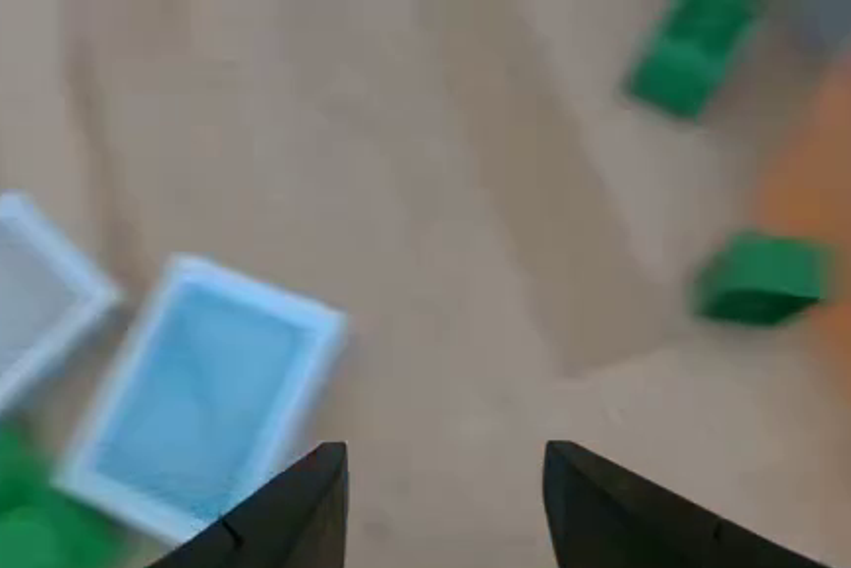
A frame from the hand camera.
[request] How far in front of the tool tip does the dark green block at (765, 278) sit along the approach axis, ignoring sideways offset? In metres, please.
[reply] 0.106 m
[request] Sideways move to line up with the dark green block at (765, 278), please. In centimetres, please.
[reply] Right 11.4 cm
